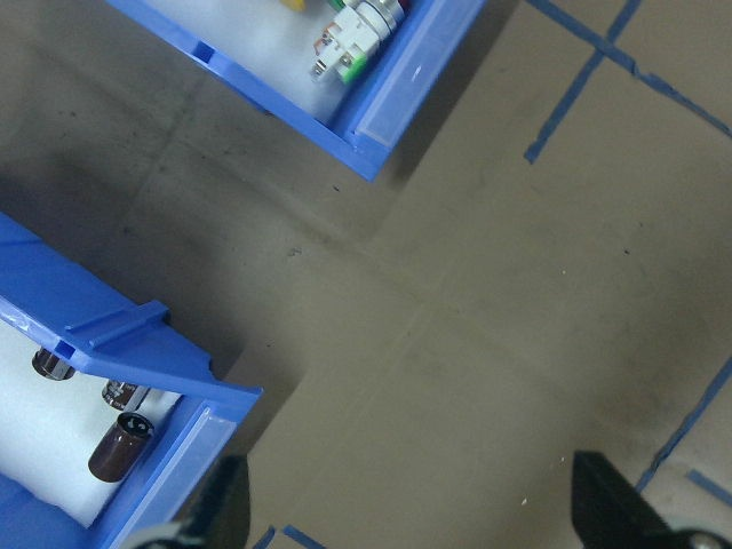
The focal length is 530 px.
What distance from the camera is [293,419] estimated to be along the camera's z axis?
45.2cm

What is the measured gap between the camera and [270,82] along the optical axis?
1.295 feet

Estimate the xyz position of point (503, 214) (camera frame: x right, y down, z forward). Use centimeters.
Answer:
(10.8, -4.8, 42.8)

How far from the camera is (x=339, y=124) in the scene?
38.6 centimetres

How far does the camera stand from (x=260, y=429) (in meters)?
0.453

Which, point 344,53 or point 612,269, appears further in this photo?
point 612,269

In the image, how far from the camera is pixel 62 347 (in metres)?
0.313

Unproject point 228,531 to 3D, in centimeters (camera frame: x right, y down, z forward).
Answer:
(-3.3, 6.0, 12.3)

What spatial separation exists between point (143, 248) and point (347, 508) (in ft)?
0.923

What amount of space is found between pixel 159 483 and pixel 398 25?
370 millimetres

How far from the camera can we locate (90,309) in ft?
1.228

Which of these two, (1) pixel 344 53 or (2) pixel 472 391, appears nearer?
(1) pixel 344 53

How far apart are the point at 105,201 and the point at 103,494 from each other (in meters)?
0.242

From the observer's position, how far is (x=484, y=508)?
458 mm

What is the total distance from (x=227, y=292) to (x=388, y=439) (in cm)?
18.5

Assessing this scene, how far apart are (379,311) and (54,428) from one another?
0.284 m

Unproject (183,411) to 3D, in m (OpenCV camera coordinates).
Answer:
(-0.144, 0.106, 0.406)

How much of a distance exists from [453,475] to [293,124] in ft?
1.043

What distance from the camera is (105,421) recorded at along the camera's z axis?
42.9 centimetres

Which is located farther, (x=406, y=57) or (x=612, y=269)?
(x=612, y=269)

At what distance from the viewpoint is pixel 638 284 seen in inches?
17.02
